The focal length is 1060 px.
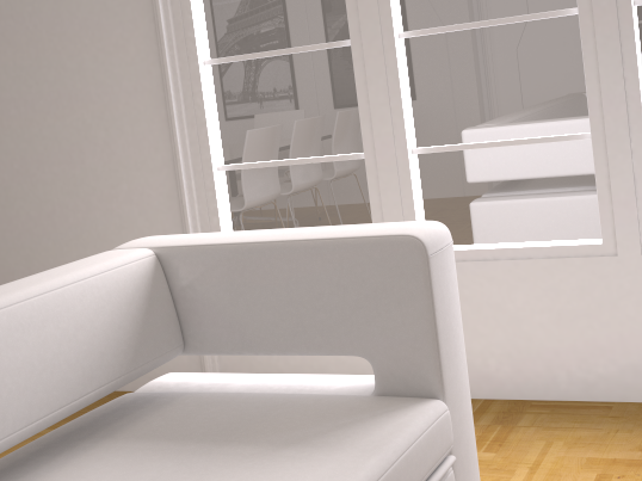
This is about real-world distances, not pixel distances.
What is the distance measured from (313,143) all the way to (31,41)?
1.31 metres

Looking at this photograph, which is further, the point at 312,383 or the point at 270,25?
the point at 270,25

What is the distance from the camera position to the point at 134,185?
422 centimetres

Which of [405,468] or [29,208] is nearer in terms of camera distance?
[405,468]

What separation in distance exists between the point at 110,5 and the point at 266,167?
91cm

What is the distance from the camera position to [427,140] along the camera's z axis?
373 cm

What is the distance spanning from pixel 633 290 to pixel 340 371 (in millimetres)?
1116

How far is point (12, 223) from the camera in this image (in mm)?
4512

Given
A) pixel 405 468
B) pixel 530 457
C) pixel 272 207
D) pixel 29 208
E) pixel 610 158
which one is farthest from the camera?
pixel 29 208

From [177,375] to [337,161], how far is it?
1.44 metres

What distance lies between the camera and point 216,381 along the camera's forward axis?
8.39 ft

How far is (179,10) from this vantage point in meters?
3.98

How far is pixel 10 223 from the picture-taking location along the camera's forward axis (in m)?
4.52

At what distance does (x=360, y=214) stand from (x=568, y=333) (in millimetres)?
845

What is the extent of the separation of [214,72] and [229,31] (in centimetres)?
17

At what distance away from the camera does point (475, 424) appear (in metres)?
3.54

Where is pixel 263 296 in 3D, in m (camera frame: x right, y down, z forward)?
(-0.13, 0.12, 2.35)

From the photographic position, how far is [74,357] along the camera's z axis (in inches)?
82.7

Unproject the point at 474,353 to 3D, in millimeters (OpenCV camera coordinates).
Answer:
(536, 394, 3760)

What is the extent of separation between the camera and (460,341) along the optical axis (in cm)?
232

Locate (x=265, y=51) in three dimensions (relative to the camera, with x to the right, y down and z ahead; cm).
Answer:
(-21, -70, 391)

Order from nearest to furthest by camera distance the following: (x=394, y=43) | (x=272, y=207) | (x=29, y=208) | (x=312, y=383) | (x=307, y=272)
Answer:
1. (x=307, y=272)
2. (x=312, y=383)
3. (x=394, y=43)
4. (x=272, y=207)
5. (x=29, y=208)

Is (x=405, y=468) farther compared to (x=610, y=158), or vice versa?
(x=610, y=158)
